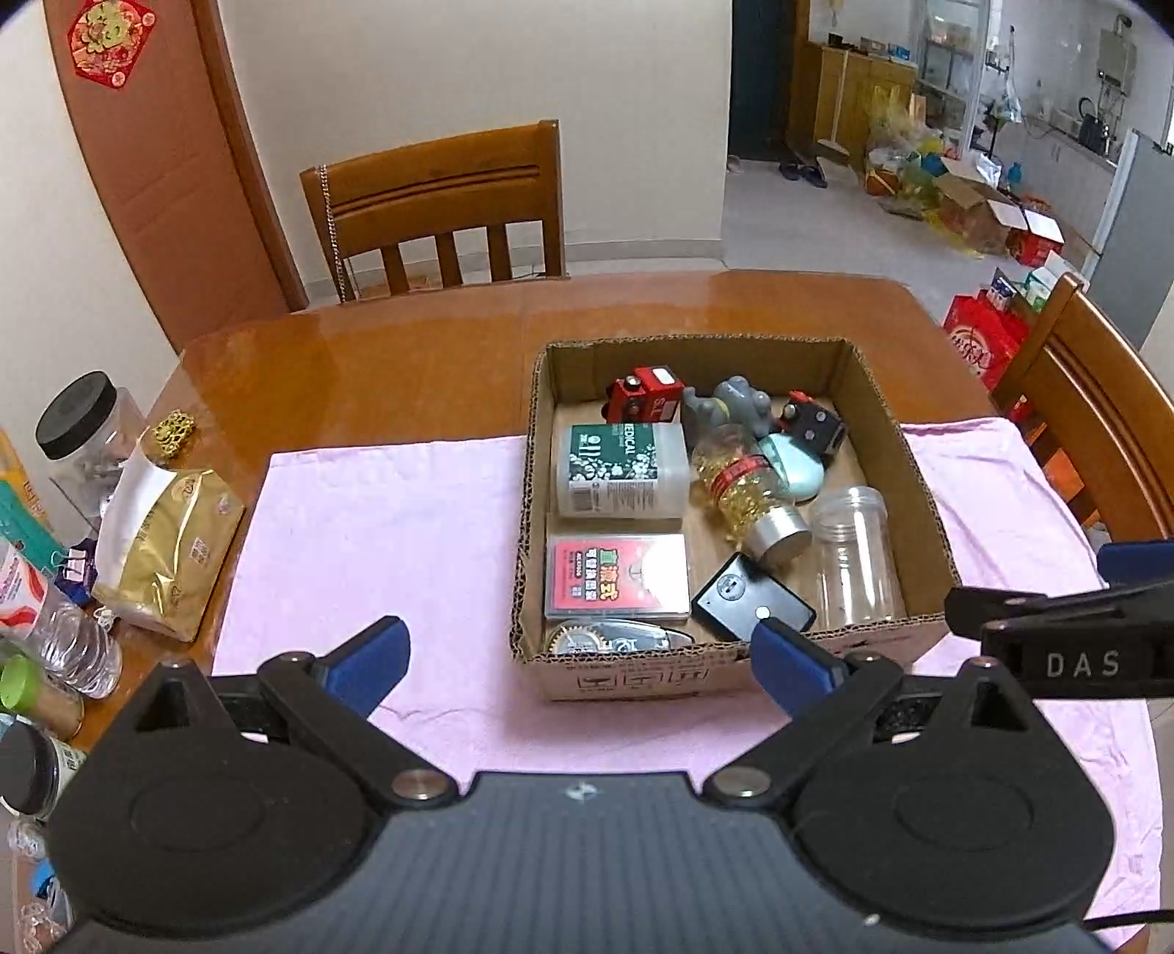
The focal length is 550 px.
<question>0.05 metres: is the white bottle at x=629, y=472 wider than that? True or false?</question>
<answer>true</answer>
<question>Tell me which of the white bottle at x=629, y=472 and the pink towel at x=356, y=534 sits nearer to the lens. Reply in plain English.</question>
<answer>The white bottle is closer to the camera.</answer>
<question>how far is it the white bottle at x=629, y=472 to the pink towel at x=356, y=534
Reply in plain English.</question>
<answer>Looks like 0.214 metres.</answer>
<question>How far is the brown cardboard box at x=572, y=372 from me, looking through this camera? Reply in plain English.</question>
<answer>0.421 metres, roughly.</answer>
